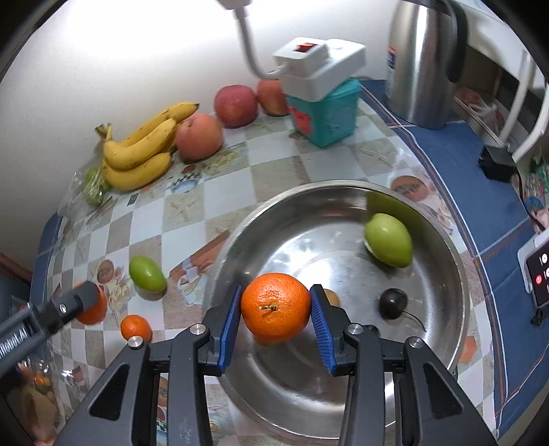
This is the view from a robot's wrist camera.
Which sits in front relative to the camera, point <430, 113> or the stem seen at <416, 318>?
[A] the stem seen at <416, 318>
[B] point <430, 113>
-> A
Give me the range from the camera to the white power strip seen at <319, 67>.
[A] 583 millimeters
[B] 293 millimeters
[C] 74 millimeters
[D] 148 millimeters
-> D
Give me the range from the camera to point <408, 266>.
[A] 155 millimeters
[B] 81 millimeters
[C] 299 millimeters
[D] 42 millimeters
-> A
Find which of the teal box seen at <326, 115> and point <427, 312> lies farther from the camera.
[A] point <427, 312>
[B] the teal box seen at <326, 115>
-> B
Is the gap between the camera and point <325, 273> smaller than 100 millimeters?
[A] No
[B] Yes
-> A
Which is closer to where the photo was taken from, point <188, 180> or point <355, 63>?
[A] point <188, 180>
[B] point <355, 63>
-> B
